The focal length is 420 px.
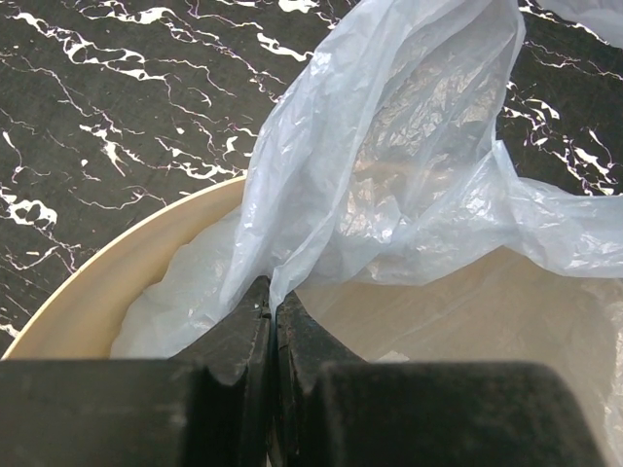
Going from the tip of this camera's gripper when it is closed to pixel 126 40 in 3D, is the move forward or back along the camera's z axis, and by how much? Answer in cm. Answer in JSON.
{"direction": "forward", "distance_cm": 23.8}

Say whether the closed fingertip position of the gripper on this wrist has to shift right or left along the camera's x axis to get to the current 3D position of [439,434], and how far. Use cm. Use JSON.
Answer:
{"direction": "right", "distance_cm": 2.3}

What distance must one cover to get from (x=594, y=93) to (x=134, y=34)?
45.7 cm

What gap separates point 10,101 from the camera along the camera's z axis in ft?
1.191

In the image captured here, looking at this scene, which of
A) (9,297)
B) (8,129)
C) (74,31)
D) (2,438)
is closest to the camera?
(2,438)

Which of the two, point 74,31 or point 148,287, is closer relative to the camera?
point 148,287

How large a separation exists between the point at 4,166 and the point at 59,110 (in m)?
0.070

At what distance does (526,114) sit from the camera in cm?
42.7

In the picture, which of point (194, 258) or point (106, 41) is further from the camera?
point (106, 41)

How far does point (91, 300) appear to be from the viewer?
129 millimetres

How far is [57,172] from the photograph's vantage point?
1.177 feet

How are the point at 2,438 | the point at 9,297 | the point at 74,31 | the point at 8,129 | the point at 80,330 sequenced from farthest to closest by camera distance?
the point at 74,31 > the point at 8,129 > the point at 9,297 > the point at 80,330 > the point at 2,438

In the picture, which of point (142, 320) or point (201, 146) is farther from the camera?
point (201, 146)

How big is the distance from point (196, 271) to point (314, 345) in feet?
0.227

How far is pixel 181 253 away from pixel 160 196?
0.804ft

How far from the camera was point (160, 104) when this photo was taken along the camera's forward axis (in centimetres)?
38.1

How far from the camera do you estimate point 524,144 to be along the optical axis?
0.422m

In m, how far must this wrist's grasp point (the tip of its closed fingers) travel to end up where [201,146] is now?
0.266

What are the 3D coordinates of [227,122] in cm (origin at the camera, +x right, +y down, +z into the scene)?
(-7.9, -10.3, 38.7)

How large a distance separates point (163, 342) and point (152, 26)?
360 millimetres

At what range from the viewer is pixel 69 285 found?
0.118 m

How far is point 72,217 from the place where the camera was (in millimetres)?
354

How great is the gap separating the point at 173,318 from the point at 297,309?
5.5cm

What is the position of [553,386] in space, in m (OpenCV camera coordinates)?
(0.019, 0.012, 0.034)

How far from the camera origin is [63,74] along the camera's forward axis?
374mm

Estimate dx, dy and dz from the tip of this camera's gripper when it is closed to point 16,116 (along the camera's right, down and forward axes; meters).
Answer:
(-0.255, -0.126, 0.213)

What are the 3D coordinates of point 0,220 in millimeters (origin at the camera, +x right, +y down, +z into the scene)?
(-272, -12, 345)
